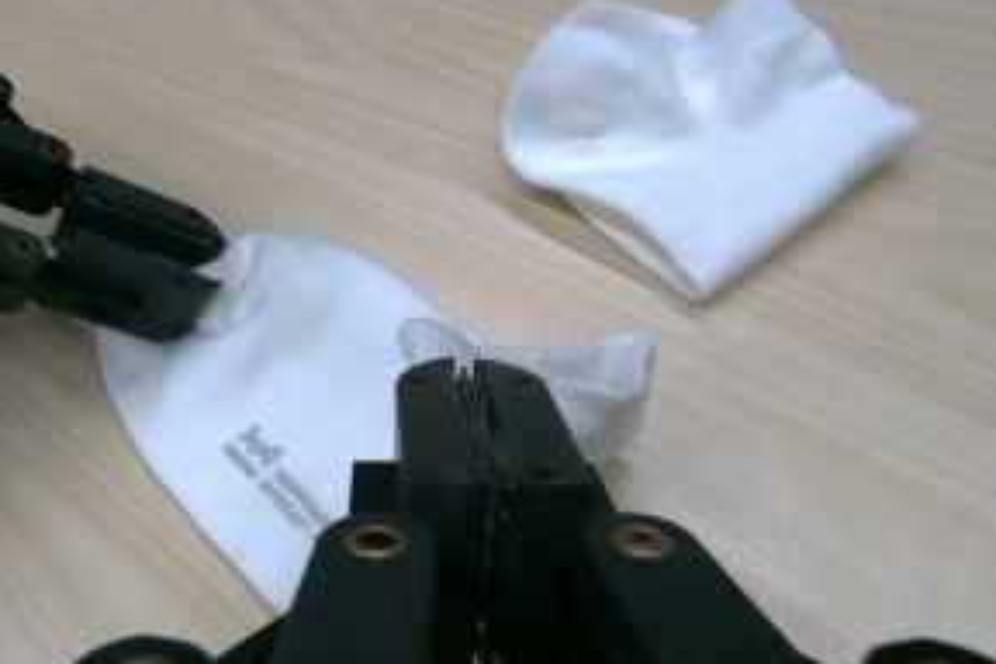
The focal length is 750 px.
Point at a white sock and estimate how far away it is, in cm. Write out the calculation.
Pixel: (700, 133)
Edge pixels: (596, 224), (801, 14)
Span in the image = sqrt((801 - 596)**2 + (224 - 14)**2) = 293 px
True span ~ 8.1 cm
Depth = focal length * true span / span in the image = 750 * 8.1 / 293 = 20.7 cm
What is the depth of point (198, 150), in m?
0.25
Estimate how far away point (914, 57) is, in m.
0.23
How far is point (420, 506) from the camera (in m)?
0.07
